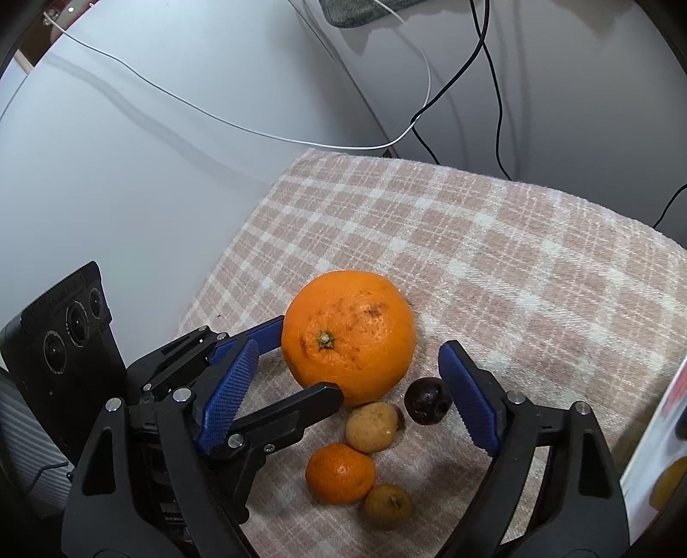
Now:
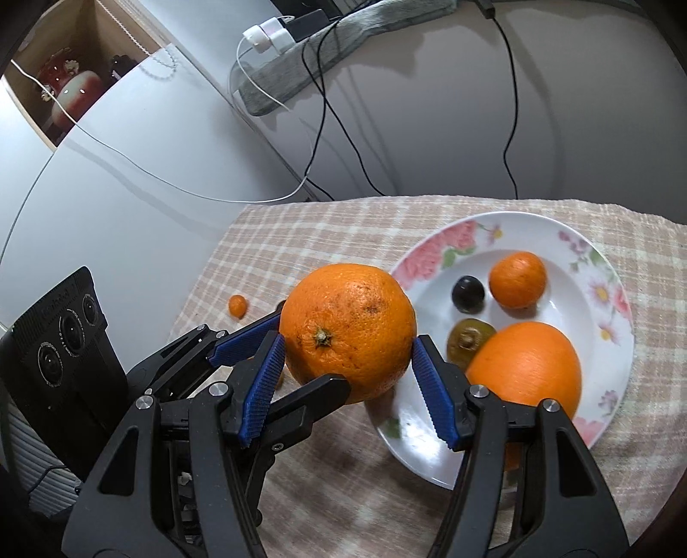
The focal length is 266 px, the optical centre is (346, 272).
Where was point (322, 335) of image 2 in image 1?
moved
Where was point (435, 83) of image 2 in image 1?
[627, 61]
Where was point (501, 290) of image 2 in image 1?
out of view
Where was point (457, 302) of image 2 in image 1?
out of view
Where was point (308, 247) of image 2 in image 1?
[462, 253]
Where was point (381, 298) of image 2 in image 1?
moved
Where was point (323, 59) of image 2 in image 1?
out of view
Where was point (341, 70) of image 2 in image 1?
out of view
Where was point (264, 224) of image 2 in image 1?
[348, 184]
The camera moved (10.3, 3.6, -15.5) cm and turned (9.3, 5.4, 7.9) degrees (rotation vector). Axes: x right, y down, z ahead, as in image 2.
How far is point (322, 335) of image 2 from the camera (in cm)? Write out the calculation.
Same point in image 1: it moved, so can't triangulate
Depth ~ 11.5 cm
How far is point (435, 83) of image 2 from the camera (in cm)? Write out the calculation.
Same point in image 1: (627, 61)
Lens distortion: too large to triangulate
Depth ~ 26.6 cm
